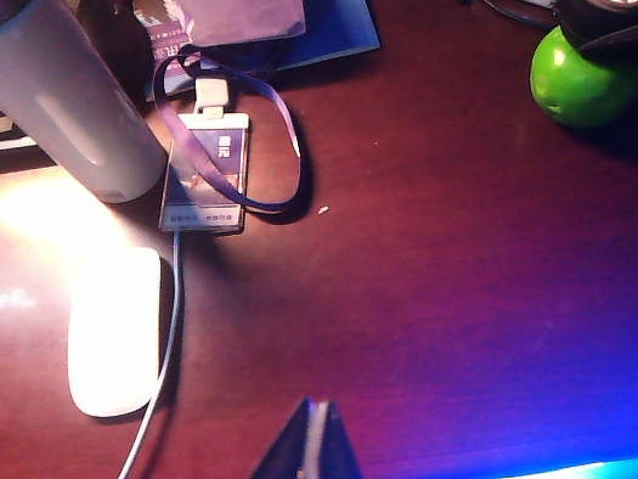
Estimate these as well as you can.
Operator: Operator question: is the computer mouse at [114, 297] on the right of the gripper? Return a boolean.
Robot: false
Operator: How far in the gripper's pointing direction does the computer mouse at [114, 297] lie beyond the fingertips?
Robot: approximately 23.0 cm
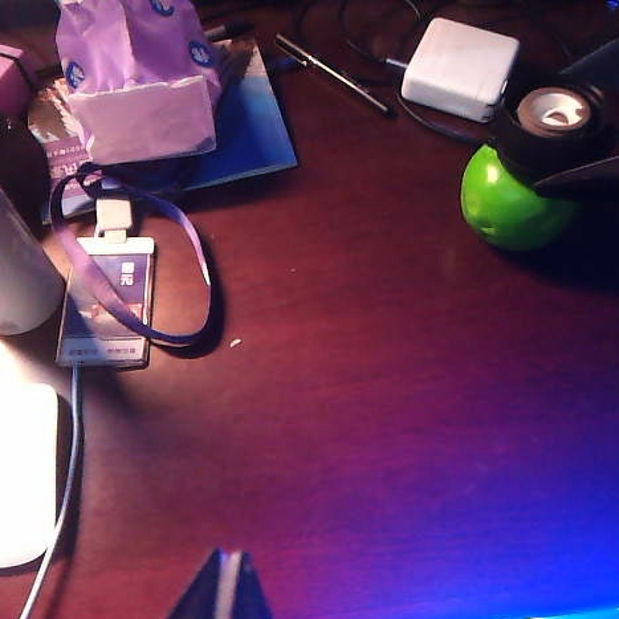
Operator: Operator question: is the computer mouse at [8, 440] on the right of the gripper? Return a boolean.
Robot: false
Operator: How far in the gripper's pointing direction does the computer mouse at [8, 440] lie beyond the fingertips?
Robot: approximately 22.9 cm
